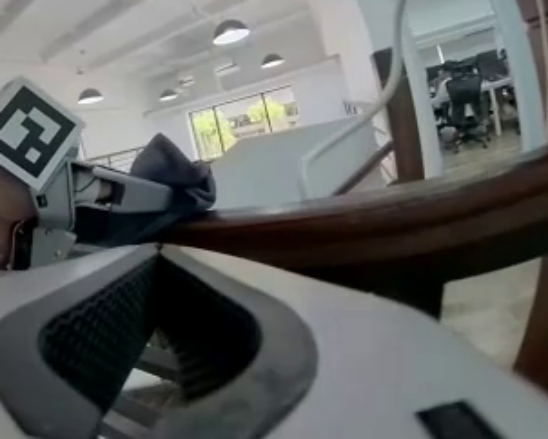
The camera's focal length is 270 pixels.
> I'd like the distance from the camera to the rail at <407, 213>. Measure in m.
0.2 meters, roughly.
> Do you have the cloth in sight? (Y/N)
Y.
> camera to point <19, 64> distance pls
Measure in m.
I'd estimate 3.1 meters.
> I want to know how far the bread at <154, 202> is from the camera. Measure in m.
I can't see the bread here.
